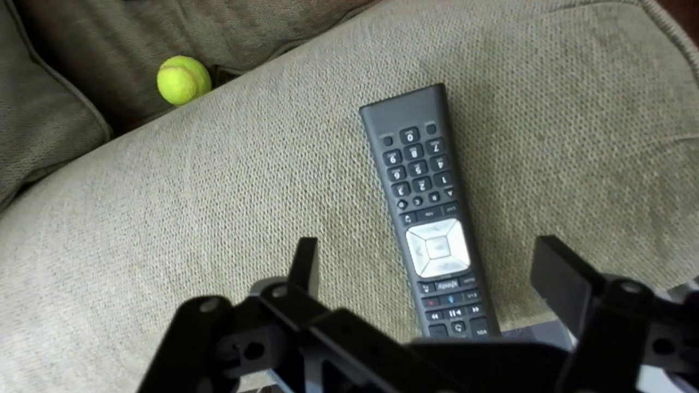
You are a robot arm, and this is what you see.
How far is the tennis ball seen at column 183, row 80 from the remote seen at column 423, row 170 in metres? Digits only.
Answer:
0.365
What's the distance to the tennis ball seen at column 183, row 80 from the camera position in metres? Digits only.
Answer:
0.472
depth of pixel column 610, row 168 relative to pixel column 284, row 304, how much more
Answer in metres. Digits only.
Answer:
0.127
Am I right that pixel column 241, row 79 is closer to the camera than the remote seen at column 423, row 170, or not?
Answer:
nope
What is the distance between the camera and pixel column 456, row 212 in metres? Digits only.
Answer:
0.231
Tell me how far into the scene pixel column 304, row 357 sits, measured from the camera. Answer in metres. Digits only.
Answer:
0.096
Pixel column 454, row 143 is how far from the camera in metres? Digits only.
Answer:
0.227
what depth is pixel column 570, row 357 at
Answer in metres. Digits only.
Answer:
0.080
